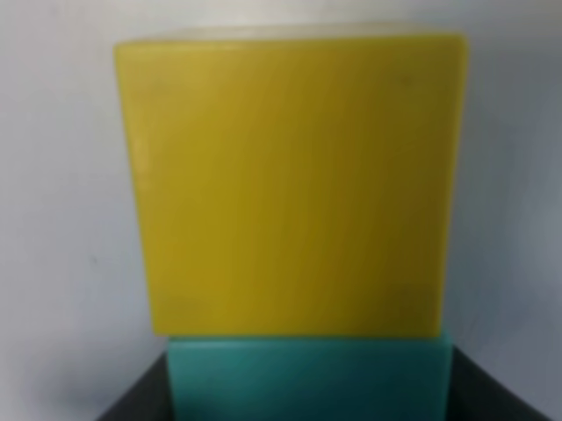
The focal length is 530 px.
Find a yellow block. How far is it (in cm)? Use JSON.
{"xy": [293, 149], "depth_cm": 7.0}
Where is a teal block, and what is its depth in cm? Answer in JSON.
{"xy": [295, 379], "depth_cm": 8.2}
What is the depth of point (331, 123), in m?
0.07
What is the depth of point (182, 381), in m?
0.08
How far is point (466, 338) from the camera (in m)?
0.12
